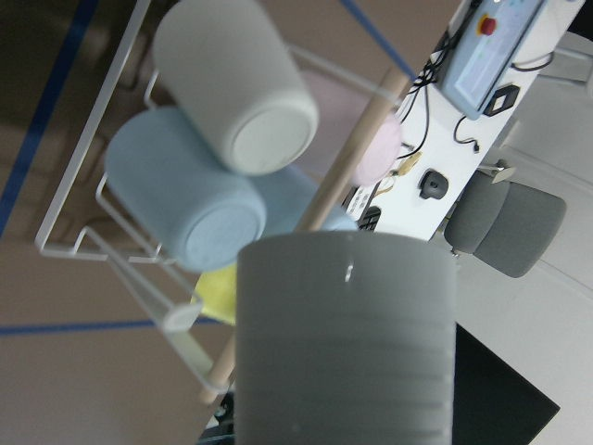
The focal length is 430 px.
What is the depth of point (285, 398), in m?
0.109
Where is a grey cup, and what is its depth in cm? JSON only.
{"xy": [344, 342], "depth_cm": 10.4}
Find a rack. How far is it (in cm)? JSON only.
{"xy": [74, 213], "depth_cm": 34.4}
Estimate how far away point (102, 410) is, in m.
0.502
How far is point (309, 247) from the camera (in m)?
0.110
